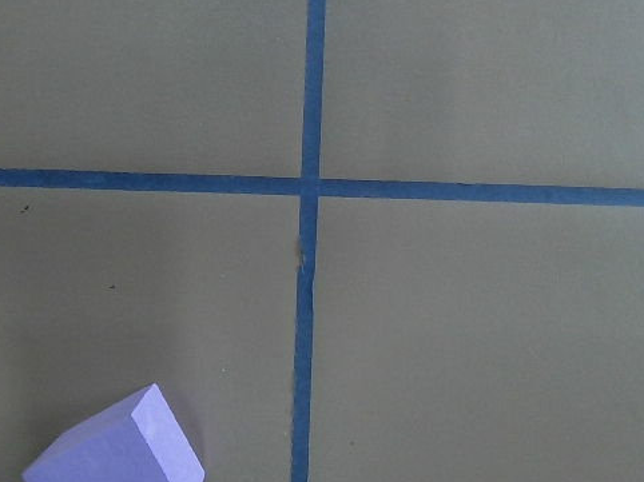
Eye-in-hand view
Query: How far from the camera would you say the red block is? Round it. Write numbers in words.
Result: Not in this picture.
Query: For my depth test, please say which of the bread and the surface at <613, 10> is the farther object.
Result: Not found.
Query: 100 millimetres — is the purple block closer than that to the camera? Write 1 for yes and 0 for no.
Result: 0
